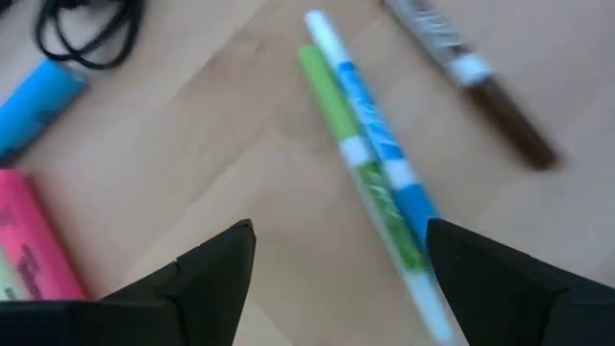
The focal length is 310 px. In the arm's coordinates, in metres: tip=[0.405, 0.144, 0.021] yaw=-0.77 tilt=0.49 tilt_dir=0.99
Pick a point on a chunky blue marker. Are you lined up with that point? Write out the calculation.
Chunky blue marker: pixel (38, 101)
Going straight down, the gripper lands at: (339, 227)
Offset right in the image ≈ -0.145 m
Offset up in the image ≈ 0.060 m
Image right, in the arm's axes = (cos(yaw), sin(yaw)) = (cos(-0.77), sin(-0.77)) = (0.718, -0.696)
Image up, in the arm's axes = (-sin(yaw), cos(yaw)) = (0.696, 0.718)
Move = offset right * image right + offset up * image up = -0.145 * (0.718, -0.696) + 0.060 * (0.696, 0.718) = (-0.062, 0.144) m
Goal = tip + move = (0.405, 0.144) + (-0.062, 0.144) = (0.343, 0.288) m
Distance to move = sqrt((-0.062)^2 + 0.144^2) = 0.157 m
Lined up (within 0.02 m)? 0.157 >= 0.02, so no
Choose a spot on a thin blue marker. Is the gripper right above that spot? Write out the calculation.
Thin blue marker: pixel (379, 144)
Going straight down, the gripper lands at: (339, 227)
Offset right in the image ≈ 0.018 m
Offset up in the image ≈ 0.035 m
Image right, in the arm's axes = (cos(yaw), sin(yaw)) = (cos(-0.77), sin(-0.77)) = (0.718, -0.696)
Image up, in the arm's axes = (-sin(yaw), cos(yaw)) = (0.696, 0.718)
Move = offset right * image right + offset up * image up = 0.018 * (0.718, -0.696) + 0.035 * (0.696, 0.718) = (0.037, 0.013) m
Goal = tip + move = (0.405, 0.144) + (0.037, 0.013) = (0.442, 0.157) m
Distance to move = sqrt(0.037^2 + 0.013^2) = 0.039 m
Lined up (within 0.02 m)? 0.039 >= 0.02, so no
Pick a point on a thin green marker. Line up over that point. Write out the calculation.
Thin green marker: pixel (360, 164)
Going straight down, the gripper lands at: (339, 227)
Offset right in the image ≈ 0.010 m
Offset up in the image ≈ 0.026 m
Image right, in the arm's axes = (cos(yaw), sin(yaw)) = (cos(-0.77), sin(-0.77)) = (0.718, -0.696)
Image up, in the arm's axes = (-sin(yaw), cos(yaw)) = (0.696, 0.718)
Move = offset right * image right + offset up * image up = 0.010 * (0.718, -0.696) + 0.026 * (0.696, 0.718) = (0.025, 0.012) m
Goal = tip + move = (0.405, 0.144) + (0.025, 0.012) = (0.430, 0.156) m
Distance to move = sqrt(0.025^2 + 0.012^2) = 0.028 m
Lined up before the move (within 0.02 m)? 0.028 >= 0.02, so no
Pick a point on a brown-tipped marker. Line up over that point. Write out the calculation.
Brown-tipped marker: pixel (481, 78)
Going straight down, the gripper lands at: (339, 227)
Offset right in the image ≈ 0.063 m
Offset up in the image ≈ 0.063 m
Image right, in the arm's axes = (cos(yaw), sin(yaw)) = (cos(-0.77), sin(-0.77)) = (0.718, -0.696)
Image up, in the arm's axes = (-sin(yaw), cos(yaw)) = (0.696, 0.718)
Move = offset right * image right + offset up * image up = 0.063 * (0.718, -0.696) + 0.063 * (0.696, 0.718) = (0.089, 0.001) m
Goal = tip + move = (0.405, 0.144) + (0.089, 0.001) = (0.494, 0.145) m
Distance to move = sqrt(0.089^2 + 0.001^2) = 0.089 m
Lined up before the move (within 0.02 m)? 0.089 >= 0.02, so no
